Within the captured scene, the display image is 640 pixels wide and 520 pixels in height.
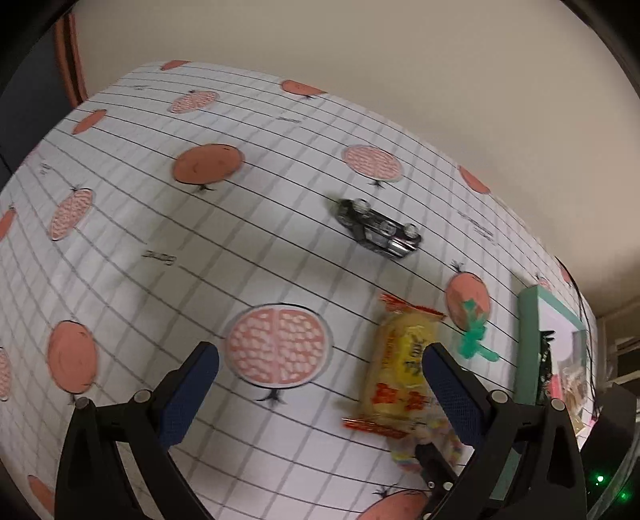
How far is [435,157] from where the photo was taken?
0.945ft

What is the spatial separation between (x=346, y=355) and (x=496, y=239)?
255mm

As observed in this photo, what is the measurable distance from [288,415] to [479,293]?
21.4 cm

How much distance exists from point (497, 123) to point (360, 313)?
14.09 inches

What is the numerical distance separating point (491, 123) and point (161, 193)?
0.437 meters

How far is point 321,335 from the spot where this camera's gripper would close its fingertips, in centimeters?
3.8

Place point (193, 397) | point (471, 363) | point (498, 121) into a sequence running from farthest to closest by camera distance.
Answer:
1. point (498, 121)
2. point (471, 363)
3. point (193, 397)

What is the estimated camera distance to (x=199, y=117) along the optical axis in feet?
0.746

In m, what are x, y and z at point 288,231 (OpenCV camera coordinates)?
(-0.024, -0.035, 0.193)

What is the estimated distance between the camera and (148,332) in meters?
0.139

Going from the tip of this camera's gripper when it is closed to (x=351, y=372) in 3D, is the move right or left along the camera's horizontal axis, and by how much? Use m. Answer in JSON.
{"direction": "right", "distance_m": 0.023}

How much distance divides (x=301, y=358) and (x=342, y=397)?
40 millimetres

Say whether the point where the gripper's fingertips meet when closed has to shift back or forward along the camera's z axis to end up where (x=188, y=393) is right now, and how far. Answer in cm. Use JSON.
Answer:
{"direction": "back", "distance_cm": 5.7}

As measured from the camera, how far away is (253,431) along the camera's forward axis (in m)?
0.133

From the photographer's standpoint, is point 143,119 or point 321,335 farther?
point 143,119

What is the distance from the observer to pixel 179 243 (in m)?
0.168

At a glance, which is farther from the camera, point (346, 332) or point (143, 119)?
point (143, 119)

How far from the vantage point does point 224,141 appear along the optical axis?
0.714 feet

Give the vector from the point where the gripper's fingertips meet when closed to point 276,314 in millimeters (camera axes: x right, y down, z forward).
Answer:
(-29, -8, 36)

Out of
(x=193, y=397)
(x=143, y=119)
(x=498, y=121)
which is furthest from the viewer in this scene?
(x=498, y=121)

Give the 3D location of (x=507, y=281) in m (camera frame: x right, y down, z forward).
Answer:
(0.233, 0.007, 0.238)

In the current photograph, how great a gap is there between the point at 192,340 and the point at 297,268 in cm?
9.3

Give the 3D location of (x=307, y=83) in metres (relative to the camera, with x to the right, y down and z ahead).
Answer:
(-0.017, -0.295, 0.294)

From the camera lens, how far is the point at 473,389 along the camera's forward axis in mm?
68

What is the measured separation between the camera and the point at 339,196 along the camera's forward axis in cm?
21.9

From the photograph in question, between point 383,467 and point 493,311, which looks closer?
point 383,467

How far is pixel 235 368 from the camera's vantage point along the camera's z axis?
146 mm
